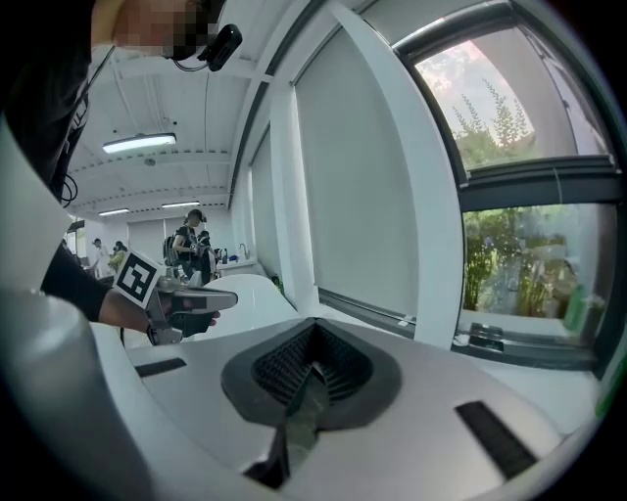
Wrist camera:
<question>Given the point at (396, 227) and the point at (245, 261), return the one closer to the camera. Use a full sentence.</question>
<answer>Between the point at (396, 227) and the point at (245, 261), the one that comes first in depth is the point at (396, 227).</answer>
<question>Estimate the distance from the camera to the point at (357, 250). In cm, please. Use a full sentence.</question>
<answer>From the lens, the point at (357, 250) is about 69.0 cm away.</answer>
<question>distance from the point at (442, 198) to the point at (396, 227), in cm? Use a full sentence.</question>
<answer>The Euclidean distance from the point at (442, 198) to the point at (396, 227) measures 27.0 cm.</answer>
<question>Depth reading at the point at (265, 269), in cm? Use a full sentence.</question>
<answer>From the lens, the point at (265, 269) is about 201.4 cm away.</answer>
